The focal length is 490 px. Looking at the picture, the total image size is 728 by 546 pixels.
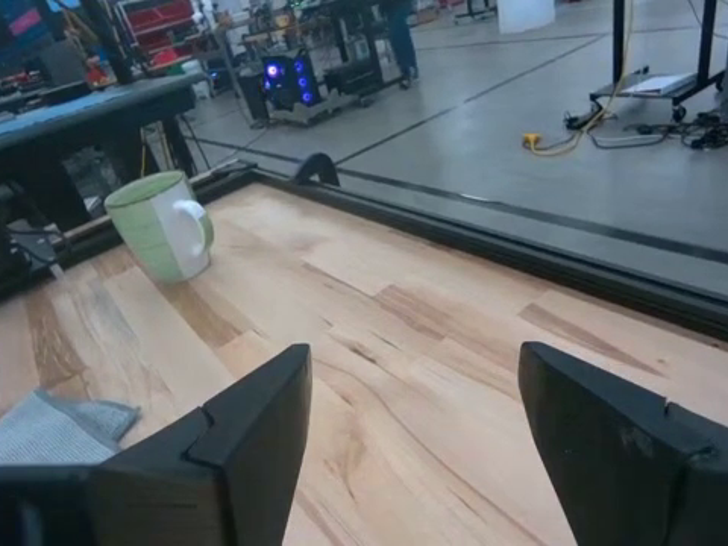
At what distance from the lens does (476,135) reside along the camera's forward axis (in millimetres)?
3379

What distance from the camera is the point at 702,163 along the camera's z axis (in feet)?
7.490

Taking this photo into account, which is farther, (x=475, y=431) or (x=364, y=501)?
(x=475, y=431)

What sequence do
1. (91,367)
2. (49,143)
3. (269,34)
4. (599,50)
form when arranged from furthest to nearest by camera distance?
(269,34), (599,50), (49,143), (91,367)

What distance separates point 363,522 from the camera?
0.255m

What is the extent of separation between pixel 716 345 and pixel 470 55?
18.662ft

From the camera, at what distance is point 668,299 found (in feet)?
1.050

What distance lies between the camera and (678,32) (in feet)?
12.220

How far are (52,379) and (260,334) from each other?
0.199 m

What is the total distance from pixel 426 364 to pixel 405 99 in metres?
4.712

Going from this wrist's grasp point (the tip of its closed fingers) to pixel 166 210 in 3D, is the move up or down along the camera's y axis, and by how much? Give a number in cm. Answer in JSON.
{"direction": "up", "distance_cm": 8.2}

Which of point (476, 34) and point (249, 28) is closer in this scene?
point (249, 28)

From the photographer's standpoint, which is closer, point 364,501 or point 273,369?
point 273,369

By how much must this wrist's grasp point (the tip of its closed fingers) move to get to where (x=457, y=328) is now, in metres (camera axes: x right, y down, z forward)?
(0.058, 0.022, 0.259)

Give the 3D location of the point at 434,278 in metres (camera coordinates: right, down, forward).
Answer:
(0.062, 0.005, 0.434)

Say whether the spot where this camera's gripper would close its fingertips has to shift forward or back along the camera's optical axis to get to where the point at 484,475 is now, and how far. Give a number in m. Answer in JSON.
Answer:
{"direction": "forward", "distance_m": 0.152}

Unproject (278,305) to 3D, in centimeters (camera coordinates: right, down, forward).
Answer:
(-8.0, 3.0, 45.9)

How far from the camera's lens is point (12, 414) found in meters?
0.388

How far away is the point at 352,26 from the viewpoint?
489.2 centimetres

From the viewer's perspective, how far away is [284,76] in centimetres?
480.6

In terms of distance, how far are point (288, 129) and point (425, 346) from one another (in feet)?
15.965

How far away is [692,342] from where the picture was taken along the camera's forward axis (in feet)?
0.986

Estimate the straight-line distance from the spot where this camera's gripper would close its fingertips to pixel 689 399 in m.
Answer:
0.237

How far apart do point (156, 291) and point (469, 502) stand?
1.389 ft

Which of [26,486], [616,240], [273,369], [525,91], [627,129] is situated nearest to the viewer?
[26,486]

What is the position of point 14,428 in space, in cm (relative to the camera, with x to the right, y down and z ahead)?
(-26.5, 11.8, 37.2)

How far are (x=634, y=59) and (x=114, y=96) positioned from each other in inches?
142.24
